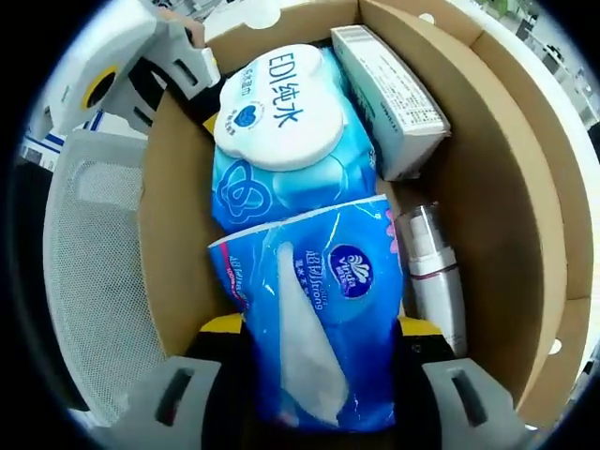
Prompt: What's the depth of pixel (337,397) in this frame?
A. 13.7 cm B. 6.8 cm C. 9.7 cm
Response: B. 6.8 cm

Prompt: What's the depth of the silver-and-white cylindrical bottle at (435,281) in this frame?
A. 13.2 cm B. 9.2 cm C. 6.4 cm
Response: B. 9.2 cm

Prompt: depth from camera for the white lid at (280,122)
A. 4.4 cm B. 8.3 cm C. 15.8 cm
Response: B. 8.3 cm

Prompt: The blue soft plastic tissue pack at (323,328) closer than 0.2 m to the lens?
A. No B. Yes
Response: B. Yes

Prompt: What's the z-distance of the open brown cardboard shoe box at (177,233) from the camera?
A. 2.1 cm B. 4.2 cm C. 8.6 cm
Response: C. 8.6 cm

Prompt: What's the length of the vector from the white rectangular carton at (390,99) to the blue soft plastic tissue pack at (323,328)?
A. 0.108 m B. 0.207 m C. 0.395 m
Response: A. 0.108 m

